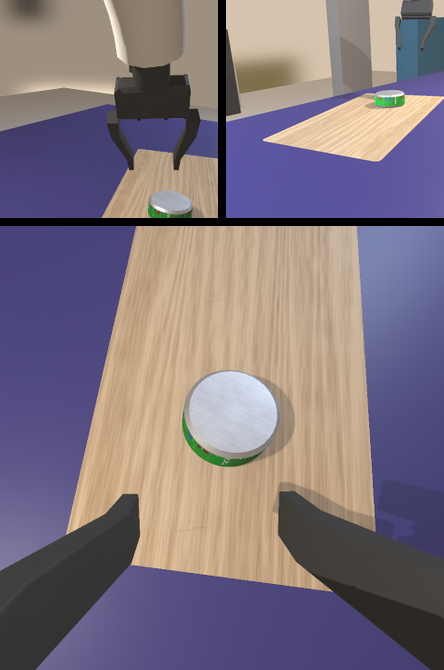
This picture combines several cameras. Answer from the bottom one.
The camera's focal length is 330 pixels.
What's the distance from my viewpoint to the can at (x=229, y=418)?
a) 1.4 in
b) 11.3 in
c) 5.7 in
d) 2.8 in
=> b) 11.3 in
Tell me if point (x=176, y=594) is nearer to the camera than 20 in.
a) No
b) Yes
=> b) Yes
the depth at point (x=270, y=595)?
a) 11.1 in
b) 17.6 in
c) 7.1 in
=> a) 11.1 in
What distance separates point (x=138, y=286) from the camera?
a) 14.1 in
b) 8.4 in
=> a) 14.1 in
Tell me how far into the scene point (x=160, y=564) sits, measured from the camera.
a) 4.6 in
b) 3.0 in
c) 10.7 in
d) 7.0 in
=> c) 10.7 in
